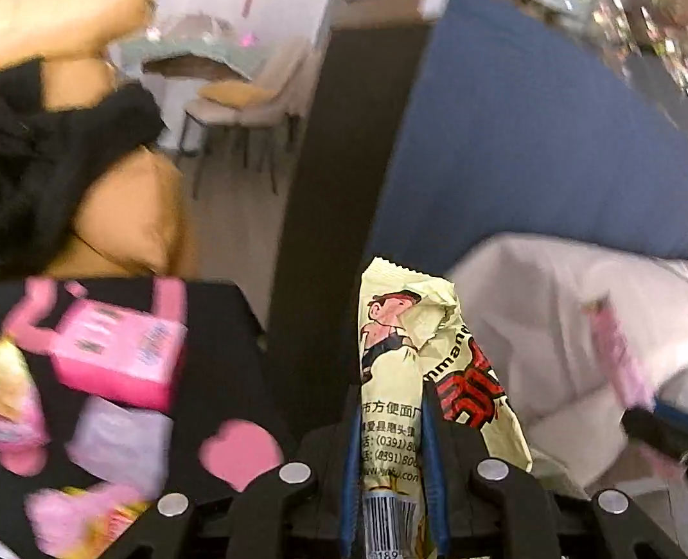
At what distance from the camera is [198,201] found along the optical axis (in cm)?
196.1

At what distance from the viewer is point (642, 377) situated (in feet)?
0.48

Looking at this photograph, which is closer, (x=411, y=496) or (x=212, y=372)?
(x=411, y=496)

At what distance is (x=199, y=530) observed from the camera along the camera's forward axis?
0.06 meters

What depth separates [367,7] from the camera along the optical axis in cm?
49.4

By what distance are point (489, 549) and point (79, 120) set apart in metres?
0.55

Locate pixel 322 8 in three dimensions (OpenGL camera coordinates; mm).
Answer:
(-306, 2863, -3462)

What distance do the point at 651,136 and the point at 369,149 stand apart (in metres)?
0.47

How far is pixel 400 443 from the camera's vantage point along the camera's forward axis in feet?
0.32

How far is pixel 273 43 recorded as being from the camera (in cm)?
203.0

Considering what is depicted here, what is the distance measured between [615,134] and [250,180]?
86.72 inches

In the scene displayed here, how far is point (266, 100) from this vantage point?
6.156 feet

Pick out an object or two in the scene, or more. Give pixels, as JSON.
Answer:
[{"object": "long cream noodle-snack wrapper", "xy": [424, 356]}]

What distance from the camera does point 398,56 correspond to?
387 millimetres

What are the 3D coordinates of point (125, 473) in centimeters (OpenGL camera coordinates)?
(-16.7, -13.8, -23.4)

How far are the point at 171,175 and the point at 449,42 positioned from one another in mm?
387

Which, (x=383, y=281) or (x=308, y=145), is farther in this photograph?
(x=308, y=145)

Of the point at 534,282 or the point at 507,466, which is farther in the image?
the point at 534,282
